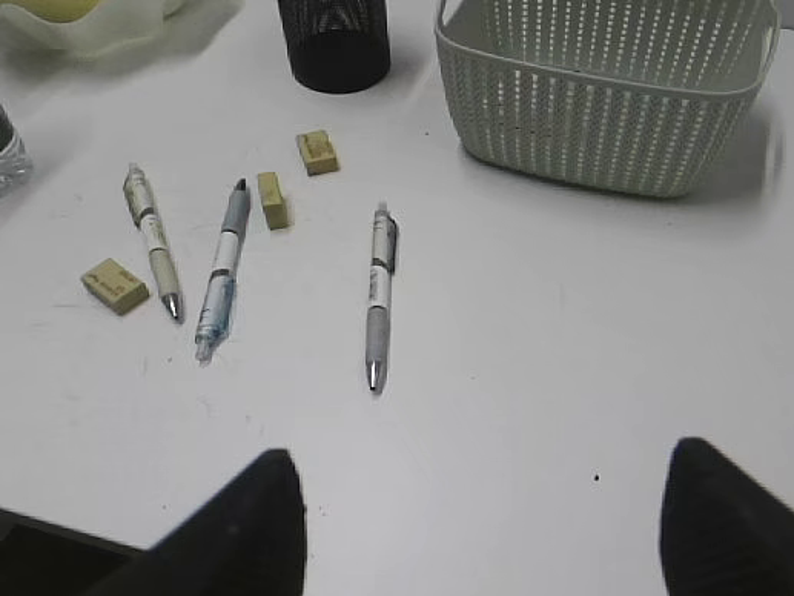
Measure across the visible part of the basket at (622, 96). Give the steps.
Real span ≈ 18.7 cm
Opposite edges: (447, 98), (753, 98)
Span in the image = 753 - 447 = 306 px
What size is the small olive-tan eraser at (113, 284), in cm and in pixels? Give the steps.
Real span ≈ 3.3 cm
Opposite edges: (94, 269), (137, 304)
Span in the image = √((137 - 94)² + (304 - 269)²) = 55 px
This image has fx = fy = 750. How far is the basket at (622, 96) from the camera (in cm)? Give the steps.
Distance = focal length · real span / span in the image = 750 · 18.7 / 306 = 45.8 cm
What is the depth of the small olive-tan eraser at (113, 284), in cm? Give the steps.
Distance = focal length · real span / span in the image = 750 · 3.3 / 55 = 45.0 cm
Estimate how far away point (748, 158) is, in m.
0.531
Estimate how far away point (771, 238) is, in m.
0.481
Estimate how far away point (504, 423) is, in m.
0.391
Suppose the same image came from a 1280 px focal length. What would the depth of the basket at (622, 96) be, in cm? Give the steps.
Distance = focal length · real span / span in the image = 1280 · 18.7 / 306 = 78.2 cm
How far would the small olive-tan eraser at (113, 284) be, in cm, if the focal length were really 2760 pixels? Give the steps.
Distance = focal length · real span / span in the image = 2760 · 3.3 / 55 = 165.6 cm
